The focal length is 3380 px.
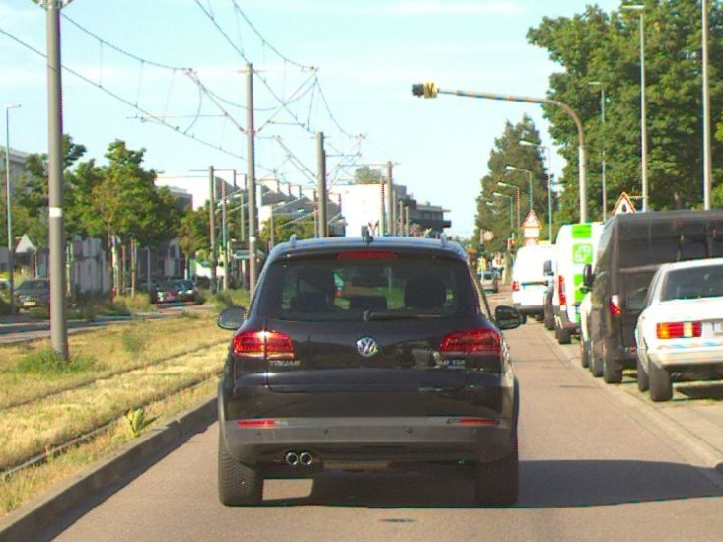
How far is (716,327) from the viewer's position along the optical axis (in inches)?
1332

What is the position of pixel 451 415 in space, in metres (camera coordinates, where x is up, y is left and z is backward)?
(-0.84, -0.52, -19.75)

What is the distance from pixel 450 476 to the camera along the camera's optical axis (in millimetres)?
20207

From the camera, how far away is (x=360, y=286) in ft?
65.0

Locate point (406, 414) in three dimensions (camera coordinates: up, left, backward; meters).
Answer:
(-0.84, -0.26, -19.80)

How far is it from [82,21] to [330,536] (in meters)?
31.5

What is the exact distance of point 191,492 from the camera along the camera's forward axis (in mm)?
21953

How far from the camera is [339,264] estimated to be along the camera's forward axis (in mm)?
19966

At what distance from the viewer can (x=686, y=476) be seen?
919 inches

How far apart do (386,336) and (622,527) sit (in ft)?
6.10

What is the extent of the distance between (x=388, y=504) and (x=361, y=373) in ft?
4.77

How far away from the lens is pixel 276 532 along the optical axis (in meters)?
18.9

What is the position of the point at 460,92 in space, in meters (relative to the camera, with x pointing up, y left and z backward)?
(4.20, -2.32, -79.72)

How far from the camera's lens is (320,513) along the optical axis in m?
20.1

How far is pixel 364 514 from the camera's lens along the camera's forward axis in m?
20.1
